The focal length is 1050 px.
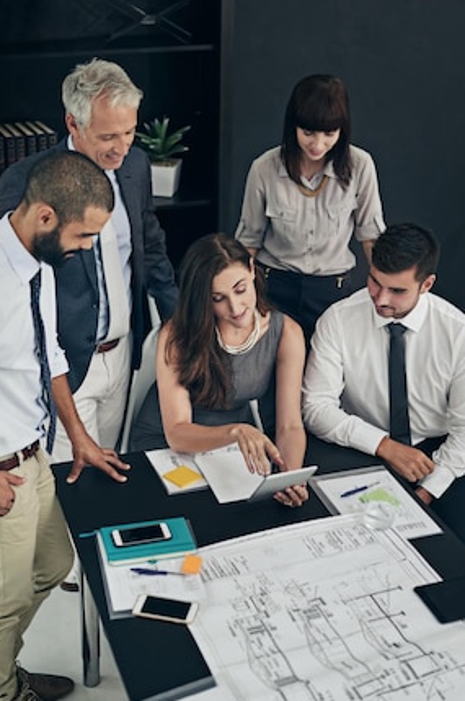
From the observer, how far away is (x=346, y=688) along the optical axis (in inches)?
81.9

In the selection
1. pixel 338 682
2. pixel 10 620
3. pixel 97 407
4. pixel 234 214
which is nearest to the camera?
pixel 338 682

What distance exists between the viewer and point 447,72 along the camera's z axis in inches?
190

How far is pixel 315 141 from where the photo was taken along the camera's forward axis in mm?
3614

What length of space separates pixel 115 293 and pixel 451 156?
90.3 inches

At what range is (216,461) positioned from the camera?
286 cm

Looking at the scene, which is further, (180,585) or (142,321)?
(142,321)

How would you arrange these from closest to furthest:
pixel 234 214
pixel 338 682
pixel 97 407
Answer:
pixel 338 682 < pixel 97 407 < pixel 234 214

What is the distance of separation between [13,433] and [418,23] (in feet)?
9.77

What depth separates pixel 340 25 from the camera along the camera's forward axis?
4.54 meters

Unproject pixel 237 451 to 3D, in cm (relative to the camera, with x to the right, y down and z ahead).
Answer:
(1, 28, 290)

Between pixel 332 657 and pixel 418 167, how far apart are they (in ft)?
10.6

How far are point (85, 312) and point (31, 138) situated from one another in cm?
94

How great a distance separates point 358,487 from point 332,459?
170 millimetres

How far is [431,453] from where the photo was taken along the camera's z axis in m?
3.24

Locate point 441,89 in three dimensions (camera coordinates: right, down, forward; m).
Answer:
(0.96, -1.21, 4.85)

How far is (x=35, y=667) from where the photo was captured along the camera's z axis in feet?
10.9

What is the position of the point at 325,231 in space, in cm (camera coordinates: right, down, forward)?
(35, -44, 390)

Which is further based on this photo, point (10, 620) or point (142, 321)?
point (142, 321)

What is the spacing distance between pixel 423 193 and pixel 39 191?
2.90m

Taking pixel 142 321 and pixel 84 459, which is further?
pixel 142 321

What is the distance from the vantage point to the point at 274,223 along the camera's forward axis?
12.8 ft

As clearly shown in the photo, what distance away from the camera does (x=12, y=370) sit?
2.54 meters
